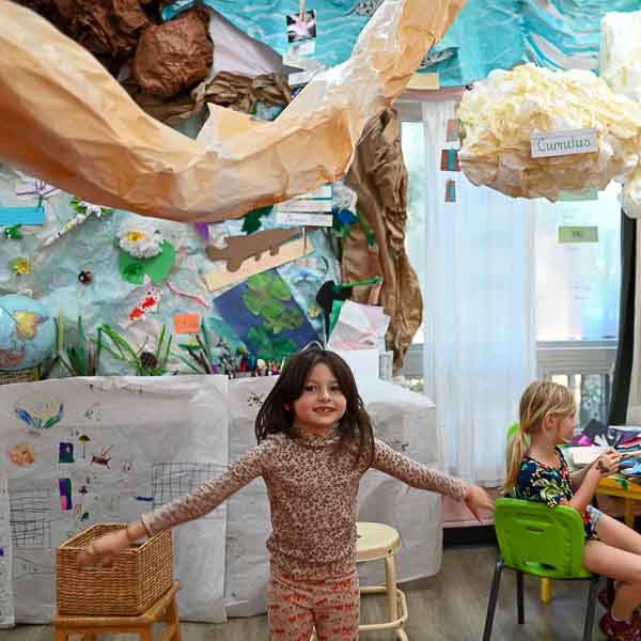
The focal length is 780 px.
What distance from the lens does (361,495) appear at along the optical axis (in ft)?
9.69

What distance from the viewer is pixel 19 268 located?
2.94m

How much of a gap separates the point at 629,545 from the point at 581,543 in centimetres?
30

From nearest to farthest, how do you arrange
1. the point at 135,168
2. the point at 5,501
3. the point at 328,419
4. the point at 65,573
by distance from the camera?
the point at 135,168 < the point at 328,419 < the point at 65,573 < the point at 5,501

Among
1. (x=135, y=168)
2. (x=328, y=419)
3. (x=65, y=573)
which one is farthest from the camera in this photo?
(x=65, y=573)

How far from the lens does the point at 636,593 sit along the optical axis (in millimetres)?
2338

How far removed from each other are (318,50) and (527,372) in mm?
1562

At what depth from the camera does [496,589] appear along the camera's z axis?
2350 millimetres

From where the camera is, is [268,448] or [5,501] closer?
[268,448]

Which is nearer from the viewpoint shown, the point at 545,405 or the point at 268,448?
the point at 268,448

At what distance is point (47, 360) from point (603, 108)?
83.8 inches

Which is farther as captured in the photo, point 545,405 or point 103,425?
point 103,425

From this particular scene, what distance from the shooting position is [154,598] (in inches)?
89.9

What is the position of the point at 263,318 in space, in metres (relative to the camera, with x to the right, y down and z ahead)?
(-0.22, -0.01, 3.05)

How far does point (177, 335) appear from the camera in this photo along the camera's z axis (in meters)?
3.02

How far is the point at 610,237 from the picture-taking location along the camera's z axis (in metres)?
3.45

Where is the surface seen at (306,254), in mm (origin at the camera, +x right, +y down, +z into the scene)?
(-57, -261, 3094)

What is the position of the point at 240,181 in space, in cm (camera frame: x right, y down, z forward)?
(-6, -10, 58)

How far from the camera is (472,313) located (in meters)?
3.26

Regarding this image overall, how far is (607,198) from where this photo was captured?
11.3 ft

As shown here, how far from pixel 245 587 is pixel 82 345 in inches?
42.7

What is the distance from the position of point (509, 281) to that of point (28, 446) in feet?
6.54

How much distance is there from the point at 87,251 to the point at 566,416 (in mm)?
1838
